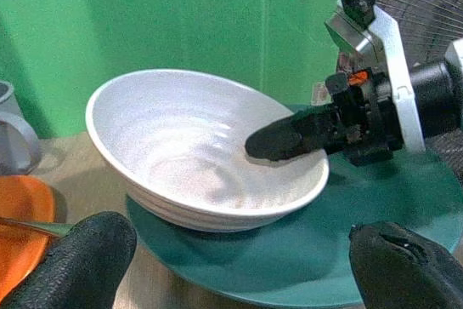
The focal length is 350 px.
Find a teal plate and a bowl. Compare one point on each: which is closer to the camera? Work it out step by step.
Teal plate: at (290, 263), depth: about 22.1 cm
Bowl: at (171, 128), depth: about 26.6 cm
Compare the depths: 22.1 < 26.6
Answer: teal plate
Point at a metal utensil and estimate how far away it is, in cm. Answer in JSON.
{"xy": [50, 229], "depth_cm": 23.5}
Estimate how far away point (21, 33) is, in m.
0.33
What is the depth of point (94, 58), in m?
0.35
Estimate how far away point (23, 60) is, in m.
0.34
